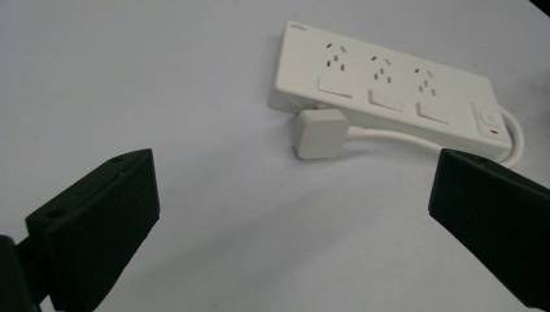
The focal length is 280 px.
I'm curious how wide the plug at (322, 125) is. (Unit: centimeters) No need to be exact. ~4 cm.
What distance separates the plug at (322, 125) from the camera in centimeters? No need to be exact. ~20 cm.
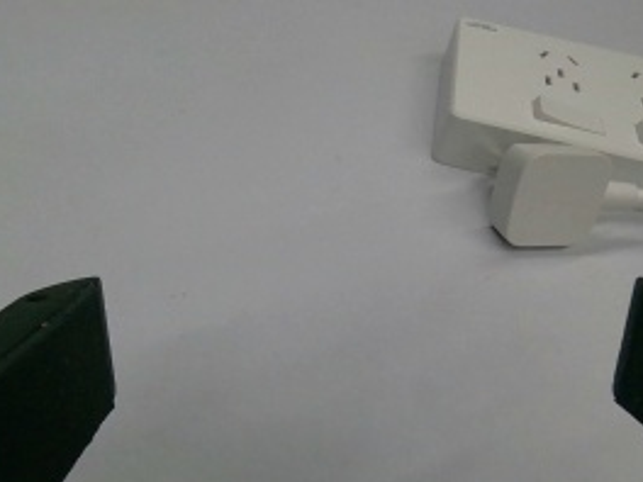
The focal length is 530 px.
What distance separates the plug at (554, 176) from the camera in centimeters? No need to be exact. ~18 cm.
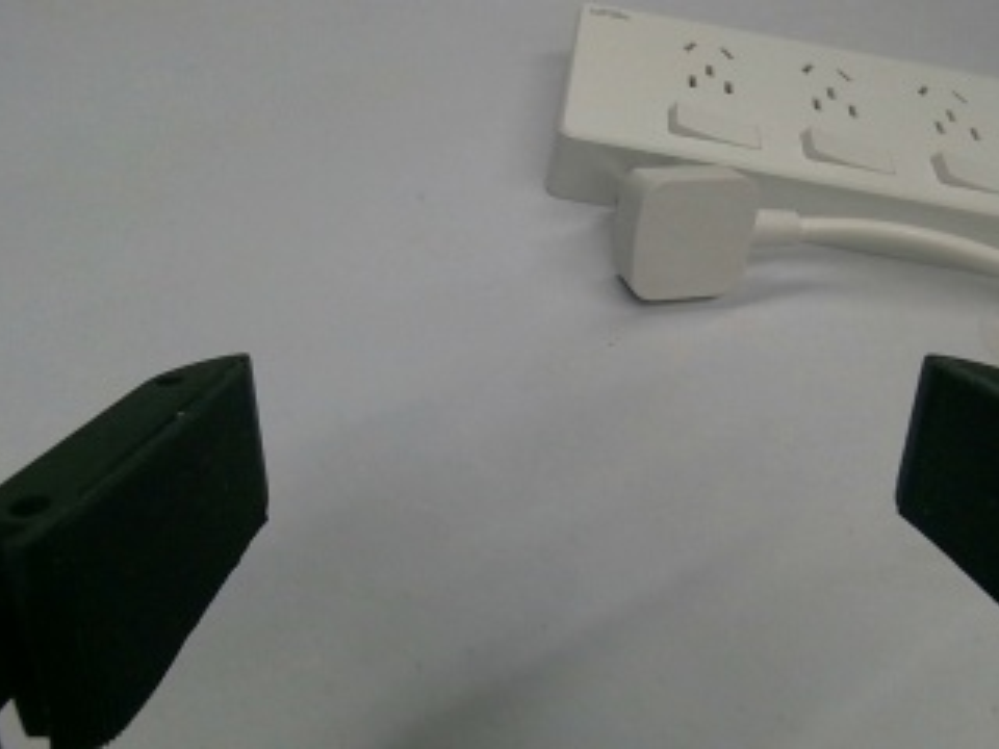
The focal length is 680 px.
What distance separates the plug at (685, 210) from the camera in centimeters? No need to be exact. ~18 cm.
